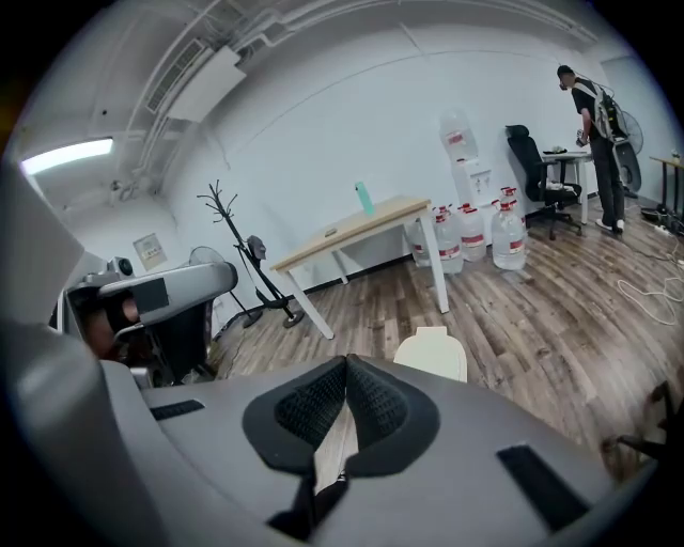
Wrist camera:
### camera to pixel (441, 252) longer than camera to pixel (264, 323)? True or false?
False

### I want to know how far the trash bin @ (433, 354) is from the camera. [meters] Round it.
From the viewpoint of this photo, the trash bin @ (433, 354) is 0.5 meters away.

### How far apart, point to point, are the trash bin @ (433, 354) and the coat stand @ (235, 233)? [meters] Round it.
distance from the trash bin @ (433, 354) to the coat stand @ (235, 233) is roughly 2.1 meters

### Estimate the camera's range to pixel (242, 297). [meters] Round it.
The camera is separated from pixel (242, 297) by 3.1 meters.

